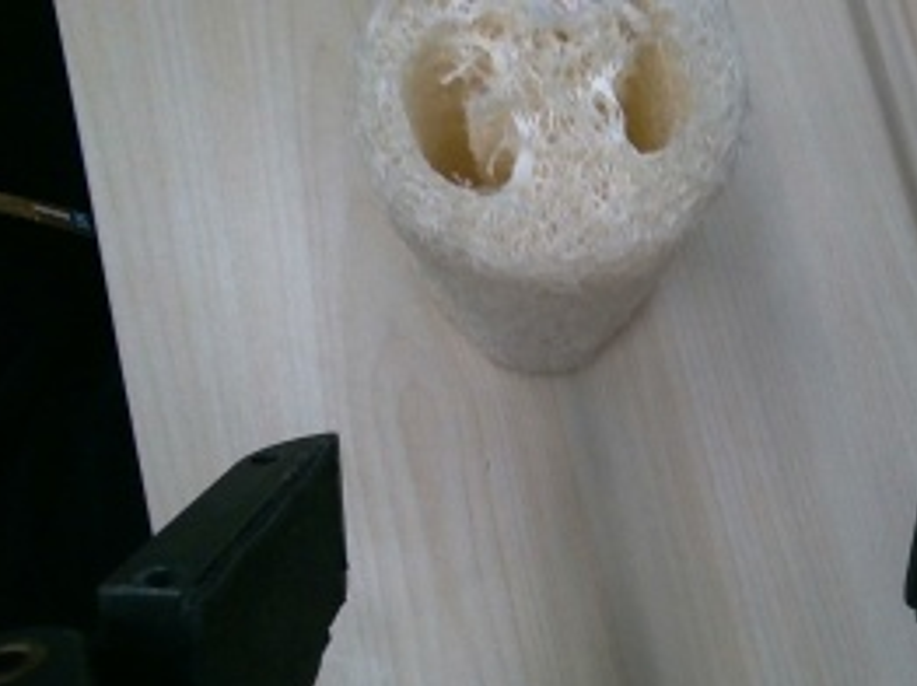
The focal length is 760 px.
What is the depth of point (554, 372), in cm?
19.0
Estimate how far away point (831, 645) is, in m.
0.182
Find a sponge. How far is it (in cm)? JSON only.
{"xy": [547, 166], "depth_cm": 11.5}
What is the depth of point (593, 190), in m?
0.115
